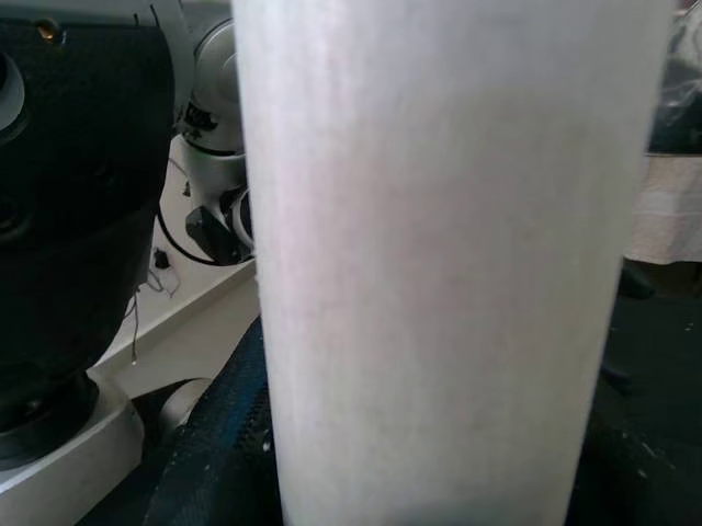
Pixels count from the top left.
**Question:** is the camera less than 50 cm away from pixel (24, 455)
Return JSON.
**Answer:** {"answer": true}

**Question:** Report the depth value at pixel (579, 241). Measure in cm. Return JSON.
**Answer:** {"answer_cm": 4.8}

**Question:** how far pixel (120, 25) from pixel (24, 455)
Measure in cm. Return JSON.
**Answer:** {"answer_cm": 26.9}

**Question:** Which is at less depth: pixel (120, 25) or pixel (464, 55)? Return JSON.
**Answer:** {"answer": "pixel (464, 55)"}

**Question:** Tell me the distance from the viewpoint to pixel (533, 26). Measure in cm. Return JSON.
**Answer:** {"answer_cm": 4.0}

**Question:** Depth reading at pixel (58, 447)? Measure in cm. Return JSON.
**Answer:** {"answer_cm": 29.4}

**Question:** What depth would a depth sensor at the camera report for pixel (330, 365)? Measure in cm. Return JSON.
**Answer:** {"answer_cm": 5.2}

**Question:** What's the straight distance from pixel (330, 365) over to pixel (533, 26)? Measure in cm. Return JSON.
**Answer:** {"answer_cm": 4.0}

